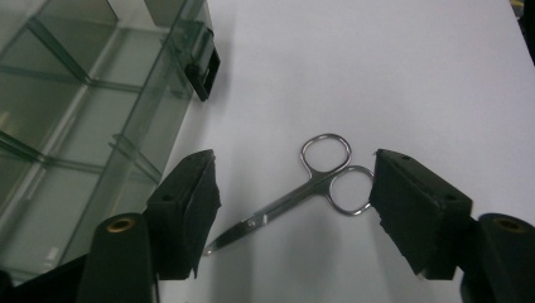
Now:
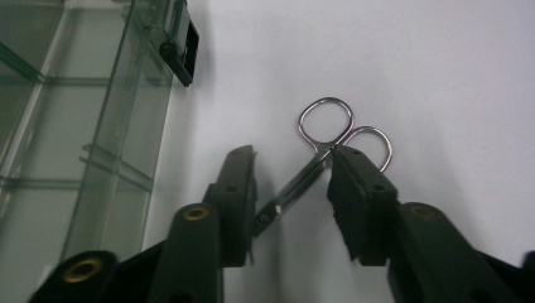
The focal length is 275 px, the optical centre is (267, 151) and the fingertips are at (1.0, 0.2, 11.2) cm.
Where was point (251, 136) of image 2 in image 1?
[250, 151]
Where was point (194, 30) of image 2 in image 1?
[217, 57]
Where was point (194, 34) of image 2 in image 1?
[216, 60]
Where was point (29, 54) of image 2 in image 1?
[82, 60]
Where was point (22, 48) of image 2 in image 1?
[78, 55]
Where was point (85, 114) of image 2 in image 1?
[117, 113]
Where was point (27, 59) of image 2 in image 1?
[80, 64]
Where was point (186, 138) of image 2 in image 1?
[195, 144]
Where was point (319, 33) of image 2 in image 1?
[325, 70]
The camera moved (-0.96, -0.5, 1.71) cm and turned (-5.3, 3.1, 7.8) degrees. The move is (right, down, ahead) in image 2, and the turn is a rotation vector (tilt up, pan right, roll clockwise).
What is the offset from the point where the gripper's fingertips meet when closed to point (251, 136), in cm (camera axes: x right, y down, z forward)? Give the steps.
Match in image 1: (250, 151)
Lens distortion: small
With the camera's turn undone = (250, 151) rotated by (5.3, -3.1, -7.8) degrees = (233, 129)
Parallax in x = 233 − 251 = -18 px
Pixels from centre = 233 − 267 = -34 px
Depth = (focal length × move right − pixels from centre × move ahead) / parallax = (275 × (-0.96) − (-34) × 1.71) / (-18) = (-264 − (-58.14)) / (-18) = -205.86 / (-18) = 11.4 cm
Right of the camera = (x − centre x) × depth / focal length = (251 − 267) × 11.4 / 275 = -0.7 cm
Down from the camera = (y − centre y) × depth / focal length = (136 − 151) × 11.4 / 275 = -0.6 cm
From the fingertips = (right, down, depth) − fingertips = (-0.7, -0.6, 11.4) − (1.0, 0.2, 11.2) = (-1.7, -0.8, 0.2) cm
If I closed now, would that point be between the fingertips? yes
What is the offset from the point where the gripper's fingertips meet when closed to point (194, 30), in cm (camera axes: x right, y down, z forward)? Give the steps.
Match in image 1: (217, 57)
Lens distortion: small
With the camera's turn undone = (217, 57) rotated by (5.3, -3.1, -7.8) degrees = (185, 35)
Parallax in x = 185 − 194 = -9 px, too small to triangulate
Depth ≈ 12.5 cm
Right of the camera = (x − centre x) × depth / focal length = (194 − 267) × 12.5 / 275 = -3.3 cm
Down from the camera = (y − centre y) × depth / focal length = (30 − 151) × 12.5 / 275 = -5.5 cm
From the fingertips = (right, down, depth) − fingertips = (-3.3, -5.5, 12.5) − (1.0, 0.2, 11.2) = (-4.3, -5.7, 1.3) cm
If I closed now, would that point be between the fingertips? no
